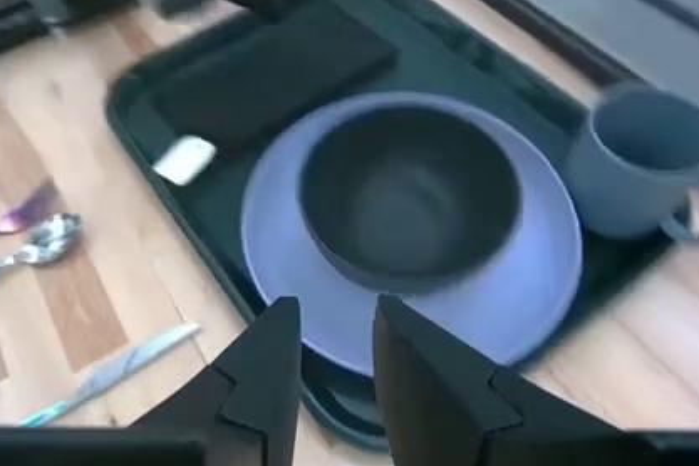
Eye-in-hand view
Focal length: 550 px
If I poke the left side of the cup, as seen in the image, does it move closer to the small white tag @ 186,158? No
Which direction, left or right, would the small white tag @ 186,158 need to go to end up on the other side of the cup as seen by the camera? Right
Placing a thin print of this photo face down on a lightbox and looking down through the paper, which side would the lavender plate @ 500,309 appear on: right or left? Left
